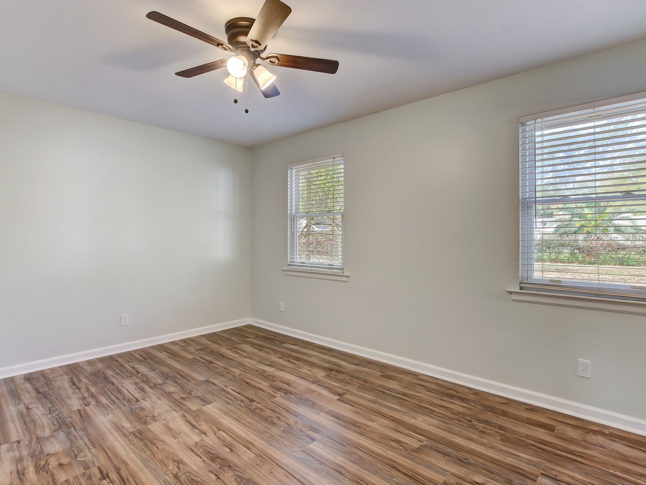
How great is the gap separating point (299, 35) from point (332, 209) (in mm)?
2028

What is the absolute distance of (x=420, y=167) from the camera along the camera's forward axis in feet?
10.3

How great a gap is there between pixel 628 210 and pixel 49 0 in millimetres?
3628

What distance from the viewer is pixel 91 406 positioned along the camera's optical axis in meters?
2.56

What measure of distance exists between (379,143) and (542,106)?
1.42 meters

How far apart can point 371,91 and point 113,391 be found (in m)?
3.24

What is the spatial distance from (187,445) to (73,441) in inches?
28.0

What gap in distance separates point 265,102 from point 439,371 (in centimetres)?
290

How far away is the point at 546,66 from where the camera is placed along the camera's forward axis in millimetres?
2481

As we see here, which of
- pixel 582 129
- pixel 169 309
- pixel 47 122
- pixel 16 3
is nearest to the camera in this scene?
pixel 16 3

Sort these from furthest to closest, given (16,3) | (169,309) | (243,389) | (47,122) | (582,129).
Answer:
(169,309) → (47,122) → (243,389) → (582,129) → (16,3)

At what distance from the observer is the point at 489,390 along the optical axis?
2.73m

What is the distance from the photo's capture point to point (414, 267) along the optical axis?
10.5 feet

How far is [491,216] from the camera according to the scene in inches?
108

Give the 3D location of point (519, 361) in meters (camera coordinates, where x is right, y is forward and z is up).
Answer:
(1.50, 2.60, -0.91)

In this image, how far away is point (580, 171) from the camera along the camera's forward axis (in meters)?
2.34

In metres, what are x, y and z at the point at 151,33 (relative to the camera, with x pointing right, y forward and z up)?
(-1.06, 2.17, 1.30)

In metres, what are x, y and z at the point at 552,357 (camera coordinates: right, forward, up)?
(1.66, 2.45, -0.83)

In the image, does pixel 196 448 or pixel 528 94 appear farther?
pixel 528 94

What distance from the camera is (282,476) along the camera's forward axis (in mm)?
1792

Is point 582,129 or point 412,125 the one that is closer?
point 582,129

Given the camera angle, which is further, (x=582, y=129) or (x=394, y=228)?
(x=394, y=228)

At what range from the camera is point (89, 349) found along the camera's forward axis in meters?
3.59
